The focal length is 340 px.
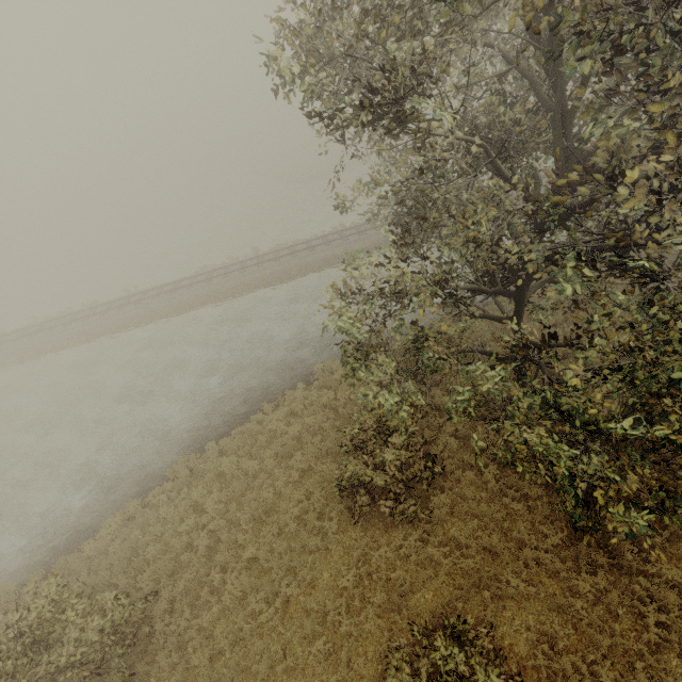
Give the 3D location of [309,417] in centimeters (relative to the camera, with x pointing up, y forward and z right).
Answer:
(-310, 1389, -128)

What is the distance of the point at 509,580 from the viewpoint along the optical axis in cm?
814

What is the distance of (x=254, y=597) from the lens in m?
9.13

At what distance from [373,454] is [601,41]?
8553 mm

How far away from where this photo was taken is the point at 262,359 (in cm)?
1828

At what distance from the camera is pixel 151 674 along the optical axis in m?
8.55

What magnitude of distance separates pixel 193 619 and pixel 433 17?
14.1m

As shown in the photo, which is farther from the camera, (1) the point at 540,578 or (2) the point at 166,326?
(2) the point at 166,326

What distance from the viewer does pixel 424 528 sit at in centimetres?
962

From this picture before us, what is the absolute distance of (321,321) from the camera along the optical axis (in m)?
20.0

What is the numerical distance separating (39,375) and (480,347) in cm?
2793

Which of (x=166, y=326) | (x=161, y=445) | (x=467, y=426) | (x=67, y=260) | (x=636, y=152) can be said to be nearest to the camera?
(x=636, y=152)

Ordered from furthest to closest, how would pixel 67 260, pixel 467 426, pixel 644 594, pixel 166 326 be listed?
pixel 67 260 > pixel 166 326 > pixel 467 426 > pixel 644 594

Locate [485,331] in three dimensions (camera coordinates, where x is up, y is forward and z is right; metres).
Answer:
(0.41, 15.53, 6.58)

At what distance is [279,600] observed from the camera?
29.4ft

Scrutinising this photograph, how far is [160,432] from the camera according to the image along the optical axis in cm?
1572

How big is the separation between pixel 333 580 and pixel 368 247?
2158 cm

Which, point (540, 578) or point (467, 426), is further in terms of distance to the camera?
point (467, 426)

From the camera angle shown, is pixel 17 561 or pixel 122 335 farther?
pixel 122 335

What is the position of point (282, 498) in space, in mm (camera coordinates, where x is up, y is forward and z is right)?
(-5304, 11508, -1960)
